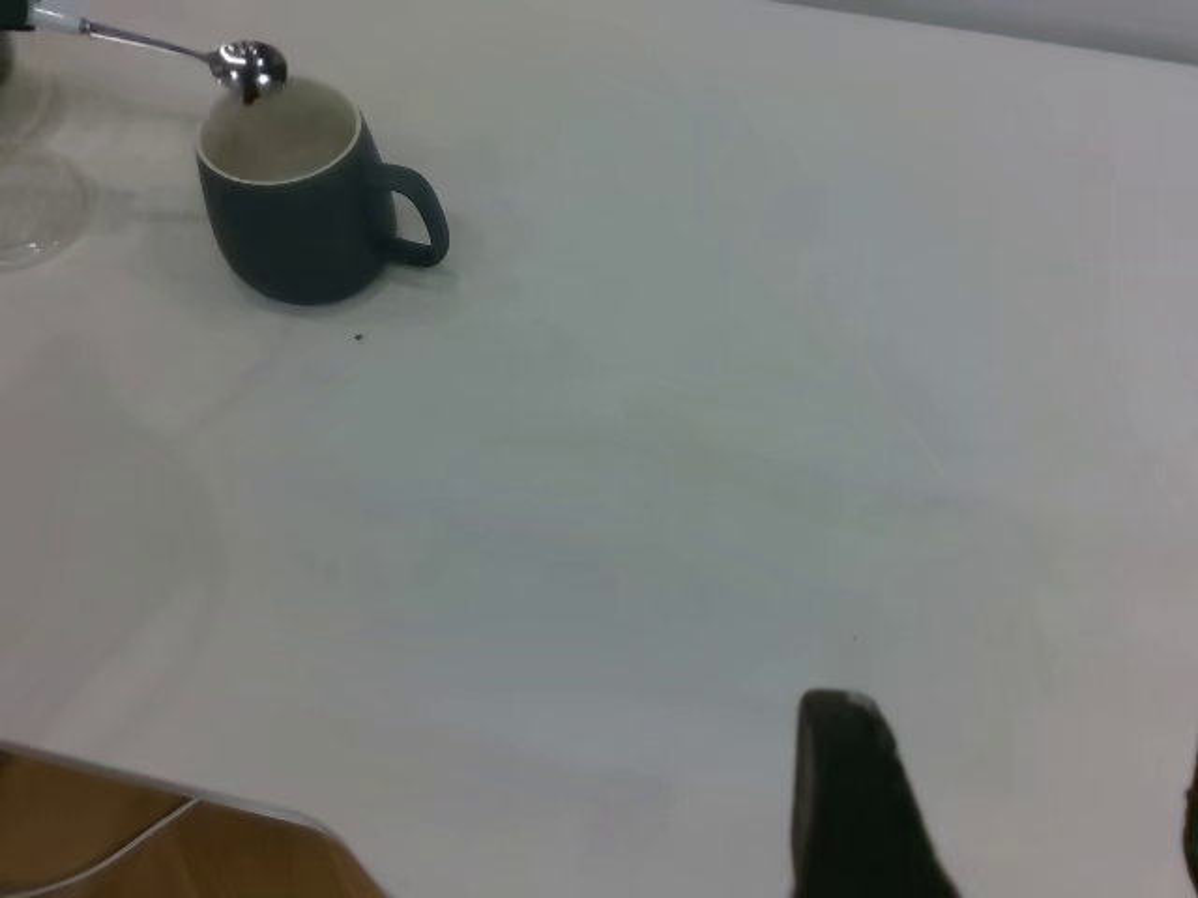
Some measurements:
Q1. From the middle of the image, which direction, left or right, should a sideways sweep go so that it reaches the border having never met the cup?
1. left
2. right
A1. 2.

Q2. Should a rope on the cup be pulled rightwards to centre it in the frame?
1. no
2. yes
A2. 2.

